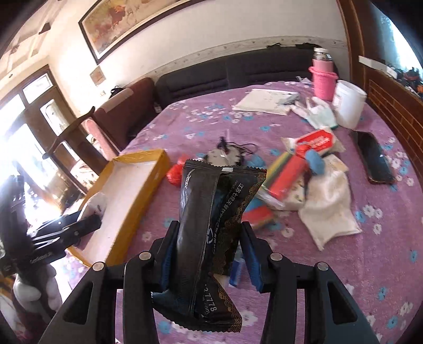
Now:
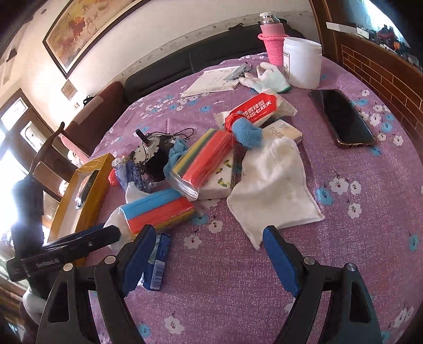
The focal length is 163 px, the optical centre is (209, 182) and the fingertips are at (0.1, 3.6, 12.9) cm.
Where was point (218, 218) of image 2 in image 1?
[289, 225]
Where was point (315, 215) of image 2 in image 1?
[355, 228]
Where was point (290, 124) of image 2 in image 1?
[340, 159]
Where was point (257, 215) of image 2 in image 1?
[321, 225]
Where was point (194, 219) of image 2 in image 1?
[269, 225]
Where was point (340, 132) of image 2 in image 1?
[372, 171]
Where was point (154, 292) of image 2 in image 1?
[232, 288]
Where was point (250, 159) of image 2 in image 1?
[316, 183]
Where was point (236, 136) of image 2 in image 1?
[309, 164]
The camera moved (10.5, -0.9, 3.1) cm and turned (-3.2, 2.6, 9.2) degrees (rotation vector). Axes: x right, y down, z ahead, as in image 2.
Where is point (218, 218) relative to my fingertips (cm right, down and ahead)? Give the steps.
Same point in image 1: (289, 225)
Lens distortion: too large to triangulate
Depth: about 18.7 cm
Right of the camera = (x - centre x) * depth / focal length = (218 - 209) * 18.7 / 163 = 1.0 cm
Down from the camera = (y - centre y) * depth / focal length = (218 - 182) * 18.7 / 163 = 4.1 cm
From the fingertips = (right, down, depth) - fingertips = (1.0, 4.1, 18.7) - (0.1, 3.6, 12.9) = (0.9, 0.5, 5.8) cm
Between the fingers? no
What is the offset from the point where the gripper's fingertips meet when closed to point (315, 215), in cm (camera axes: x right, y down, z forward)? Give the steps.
Same point in image 1: (355, 228)
Lens distortion: too large to triangulate
Depth: about 13.7 cm
Right of the camera: about 10.8 cm
Down from the camera: about 3.3 cm
From the fingertips = (right, down, depth) - fingertips = (10.8, 3.3, 13.7) - (0.1, 3.6, 12.9) = (10.7, -0.3, 0.8) cm
Between the fingers? no
